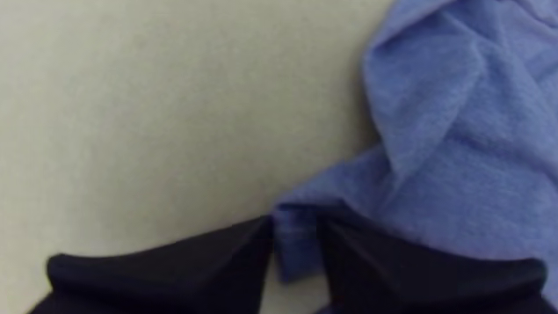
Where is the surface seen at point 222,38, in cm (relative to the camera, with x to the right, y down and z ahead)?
(-2.4, -5.0, 11.9)

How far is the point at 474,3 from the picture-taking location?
118mm

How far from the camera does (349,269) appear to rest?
0.073m

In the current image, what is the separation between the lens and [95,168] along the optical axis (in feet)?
0.355

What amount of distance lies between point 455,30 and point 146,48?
13.6 centimetres

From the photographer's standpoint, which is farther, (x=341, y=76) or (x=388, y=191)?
(x=341, y=76)

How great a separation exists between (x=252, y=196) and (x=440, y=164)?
75 mm

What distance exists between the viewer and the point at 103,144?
0.110 meters

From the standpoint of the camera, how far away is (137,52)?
0.375 ft

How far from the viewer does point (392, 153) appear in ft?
0.319

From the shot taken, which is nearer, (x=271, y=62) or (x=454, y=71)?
(x=454, y=71)

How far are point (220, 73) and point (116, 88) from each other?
45 millimetres

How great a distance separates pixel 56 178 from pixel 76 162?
0.013 m

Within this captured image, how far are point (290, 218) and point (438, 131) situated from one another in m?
0.063

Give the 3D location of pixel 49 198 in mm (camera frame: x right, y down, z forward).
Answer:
(-101, 19, 104)

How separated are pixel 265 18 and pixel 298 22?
1.4 cm

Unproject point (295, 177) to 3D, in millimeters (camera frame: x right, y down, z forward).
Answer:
(6, 8, 118)

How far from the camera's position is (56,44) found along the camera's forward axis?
10.9cm

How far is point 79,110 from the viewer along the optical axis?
0.109 m

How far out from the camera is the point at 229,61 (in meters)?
0.119
